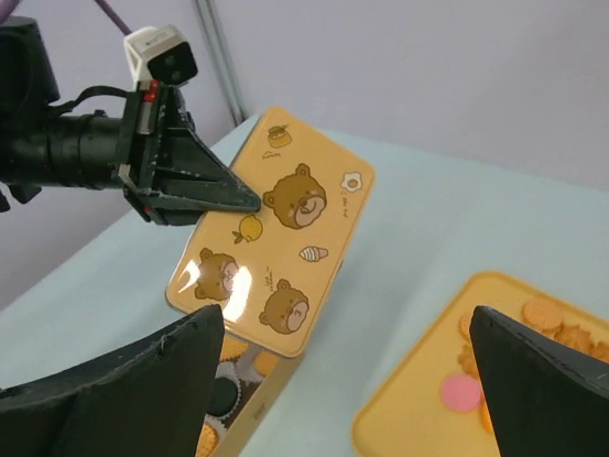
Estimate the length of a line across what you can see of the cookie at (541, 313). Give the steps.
Actual span ≈ 4.7 cm
Edges: (529, 301), (557, 329)
Apparent span = √((557 − 529)² + (329 − 301)²) = 40 px
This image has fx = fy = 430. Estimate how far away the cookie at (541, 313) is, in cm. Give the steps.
Depth = focal length × actual span / apparent span = 430 × 4.7 / 40 = 50.5 cm
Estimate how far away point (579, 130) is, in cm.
63.4
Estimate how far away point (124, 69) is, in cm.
74.5
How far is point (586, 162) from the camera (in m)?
0.663
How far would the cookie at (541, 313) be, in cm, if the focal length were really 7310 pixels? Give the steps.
Depth = focal length × actual span / apparent span = 7310 × 4.7 / 40 = 858.9 cm
